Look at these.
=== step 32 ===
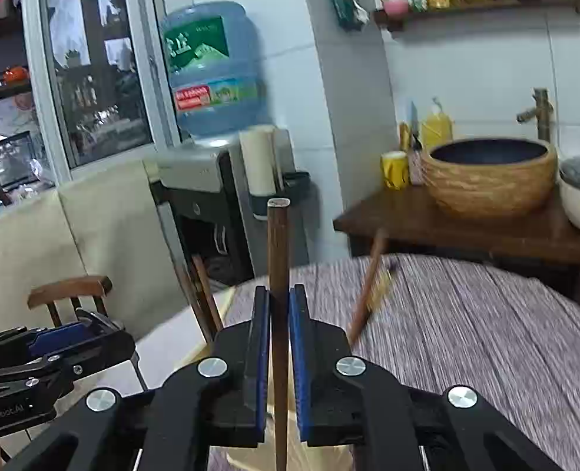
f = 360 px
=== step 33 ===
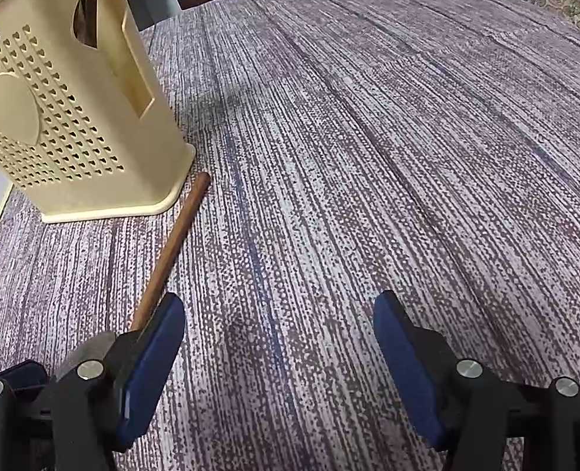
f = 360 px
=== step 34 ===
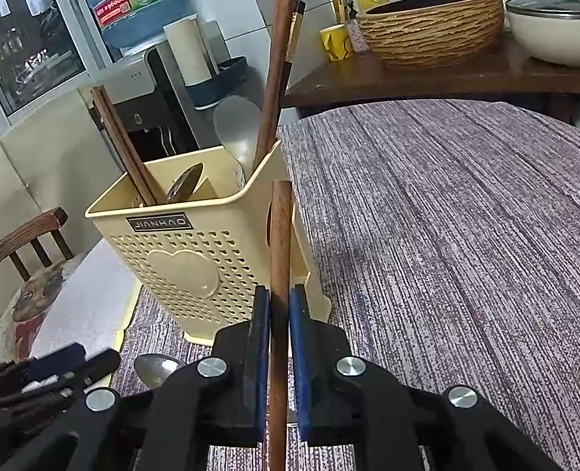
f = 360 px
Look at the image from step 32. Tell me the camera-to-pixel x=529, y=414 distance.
Approximately 31.0cm

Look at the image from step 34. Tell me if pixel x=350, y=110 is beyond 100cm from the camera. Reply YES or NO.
NO

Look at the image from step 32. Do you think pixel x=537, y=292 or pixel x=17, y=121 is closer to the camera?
Pixel x=537, y=292

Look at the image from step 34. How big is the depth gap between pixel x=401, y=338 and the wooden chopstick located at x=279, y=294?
Approximately 13.4cm

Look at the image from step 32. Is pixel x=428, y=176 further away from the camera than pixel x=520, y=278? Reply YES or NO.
YES

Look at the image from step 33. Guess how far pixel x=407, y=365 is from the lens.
Approximately 8.6cm

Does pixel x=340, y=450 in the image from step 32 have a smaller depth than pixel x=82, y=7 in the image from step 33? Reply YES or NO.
NO

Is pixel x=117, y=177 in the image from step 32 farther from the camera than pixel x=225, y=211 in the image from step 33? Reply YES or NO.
YES

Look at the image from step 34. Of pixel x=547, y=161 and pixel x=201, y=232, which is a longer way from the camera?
Pixel x=547, y=161

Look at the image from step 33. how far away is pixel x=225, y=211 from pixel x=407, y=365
Approximately 13.3cm

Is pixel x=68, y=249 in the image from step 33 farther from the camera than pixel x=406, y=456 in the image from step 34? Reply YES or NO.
YES

